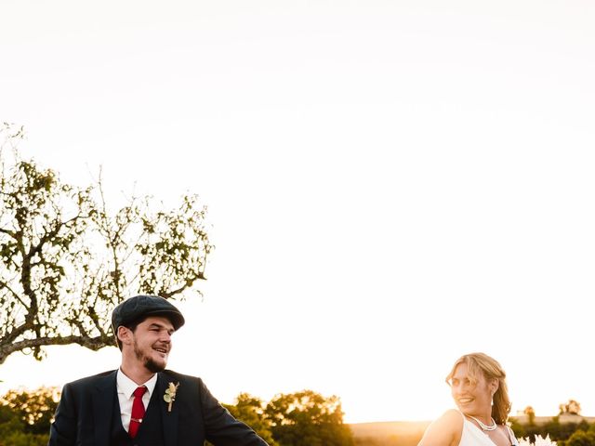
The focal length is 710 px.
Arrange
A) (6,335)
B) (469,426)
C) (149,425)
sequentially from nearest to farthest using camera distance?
(149,425), (469,426), (6,335)

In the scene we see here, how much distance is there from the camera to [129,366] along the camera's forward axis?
4.58 metres

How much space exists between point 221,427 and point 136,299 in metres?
1.02

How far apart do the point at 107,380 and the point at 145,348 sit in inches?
14.4

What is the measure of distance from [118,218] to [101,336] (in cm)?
357

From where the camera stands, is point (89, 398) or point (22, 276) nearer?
point (89, 398)

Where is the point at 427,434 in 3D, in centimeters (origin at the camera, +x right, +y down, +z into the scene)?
(96, 156, 526)

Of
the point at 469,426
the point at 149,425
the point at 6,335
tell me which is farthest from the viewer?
the point at 6,335

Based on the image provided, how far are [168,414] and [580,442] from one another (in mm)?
47210

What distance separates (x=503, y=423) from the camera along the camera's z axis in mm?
5961

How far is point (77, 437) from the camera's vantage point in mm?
4449

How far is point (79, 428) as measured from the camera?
4453 mm

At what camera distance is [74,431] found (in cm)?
453

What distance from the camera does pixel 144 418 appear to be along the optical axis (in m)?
4.46

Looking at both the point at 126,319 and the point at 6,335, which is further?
the point at 6,335

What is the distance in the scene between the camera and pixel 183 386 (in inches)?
186

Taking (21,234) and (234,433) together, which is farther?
(21,234)

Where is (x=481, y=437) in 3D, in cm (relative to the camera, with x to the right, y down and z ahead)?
(139, 163, 541)

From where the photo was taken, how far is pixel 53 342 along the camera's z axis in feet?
59.8

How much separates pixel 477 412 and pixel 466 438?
11.7 inches

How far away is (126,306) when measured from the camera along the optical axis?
4617mm

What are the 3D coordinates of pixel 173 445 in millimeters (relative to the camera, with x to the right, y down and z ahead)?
(-772, 1385, 4426)

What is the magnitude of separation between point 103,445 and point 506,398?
10.7 ft
